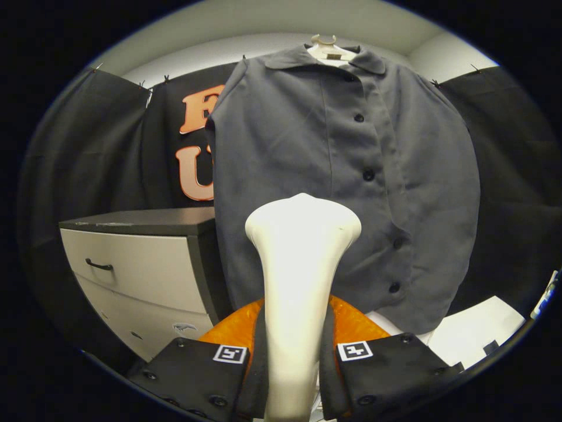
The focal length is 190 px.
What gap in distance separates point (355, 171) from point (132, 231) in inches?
14.51

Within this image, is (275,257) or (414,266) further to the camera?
(414,266)

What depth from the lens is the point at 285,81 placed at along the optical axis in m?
0.246

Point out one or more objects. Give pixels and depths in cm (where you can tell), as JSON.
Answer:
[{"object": "white hanger", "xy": [324, 44]}, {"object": "white garment steamer", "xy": [300, 258], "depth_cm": 12.1}, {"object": "grey buttoned shirt", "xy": [347, 176], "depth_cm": 24.0}]

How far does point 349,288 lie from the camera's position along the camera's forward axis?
0.763ft

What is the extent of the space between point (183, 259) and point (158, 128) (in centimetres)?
109.0

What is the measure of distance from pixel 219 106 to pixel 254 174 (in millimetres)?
144

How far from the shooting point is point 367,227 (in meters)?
0.229

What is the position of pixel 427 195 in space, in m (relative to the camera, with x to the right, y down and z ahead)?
(0.216, -0.029, 0.223)

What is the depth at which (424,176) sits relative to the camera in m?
0.225

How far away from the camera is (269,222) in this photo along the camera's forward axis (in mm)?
145

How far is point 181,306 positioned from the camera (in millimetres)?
272

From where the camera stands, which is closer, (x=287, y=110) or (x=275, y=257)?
(x=275, y=257)

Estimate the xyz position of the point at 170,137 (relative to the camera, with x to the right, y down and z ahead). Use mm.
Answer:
(-637, -483, 888)

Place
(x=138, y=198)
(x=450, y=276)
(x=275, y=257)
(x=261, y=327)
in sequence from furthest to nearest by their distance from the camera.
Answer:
(x=138, y=198), (x=450, y=276), (x=275, y=257), (x=261, y=327)

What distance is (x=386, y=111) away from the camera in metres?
0.230

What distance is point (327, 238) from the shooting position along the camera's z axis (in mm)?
131

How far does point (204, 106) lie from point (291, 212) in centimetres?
107.5
